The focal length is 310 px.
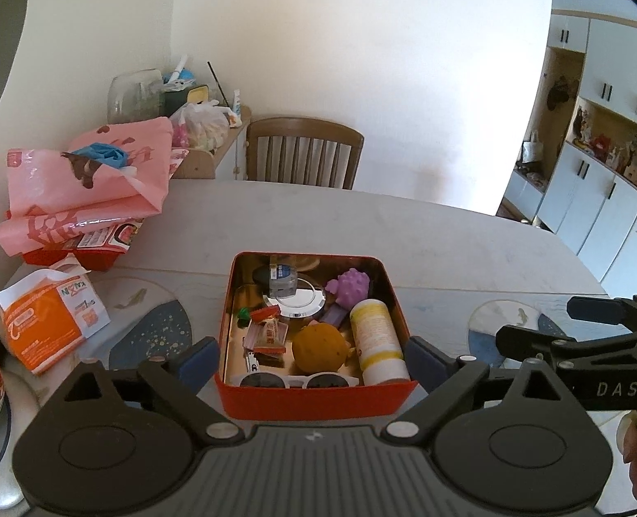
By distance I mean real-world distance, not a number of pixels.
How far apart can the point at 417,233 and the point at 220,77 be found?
98.9 cm

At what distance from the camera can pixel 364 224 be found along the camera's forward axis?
57.8 centimetres

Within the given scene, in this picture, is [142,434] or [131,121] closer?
[142,434]

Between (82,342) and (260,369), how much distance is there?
0.227 metres

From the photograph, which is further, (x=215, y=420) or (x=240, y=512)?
(x=215, y=420)

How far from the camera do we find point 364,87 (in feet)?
3.564

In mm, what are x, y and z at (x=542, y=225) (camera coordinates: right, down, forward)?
(2108, -327, 2320)

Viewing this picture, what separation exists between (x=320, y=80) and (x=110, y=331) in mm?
1124

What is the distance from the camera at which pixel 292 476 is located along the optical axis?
0.044 m

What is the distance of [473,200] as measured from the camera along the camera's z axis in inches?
56.14

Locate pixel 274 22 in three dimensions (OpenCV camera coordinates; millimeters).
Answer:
(-161, -894, 900)

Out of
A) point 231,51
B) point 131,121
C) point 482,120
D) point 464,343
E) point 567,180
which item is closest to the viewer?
point 464,343

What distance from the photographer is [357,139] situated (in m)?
1.117

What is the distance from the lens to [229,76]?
40.29 inches

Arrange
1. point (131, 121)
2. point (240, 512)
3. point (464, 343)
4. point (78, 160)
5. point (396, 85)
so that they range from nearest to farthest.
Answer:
1. point (240, 512)
2. point (78, 160)
3. point (464, 343)
4. point (131, 121)
5. point (396, 85)

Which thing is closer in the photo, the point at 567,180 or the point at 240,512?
the point at 240,512

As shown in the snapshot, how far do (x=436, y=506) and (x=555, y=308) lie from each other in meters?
0.607

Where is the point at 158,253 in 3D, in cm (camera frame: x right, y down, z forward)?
(-25.0, -1.0, 43.4)

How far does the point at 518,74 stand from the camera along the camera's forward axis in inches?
39.50

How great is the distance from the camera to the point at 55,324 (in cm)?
23.6

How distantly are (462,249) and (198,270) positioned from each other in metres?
0.476

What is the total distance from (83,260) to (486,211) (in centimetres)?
170.1

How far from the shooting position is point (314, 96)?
43.48 inches
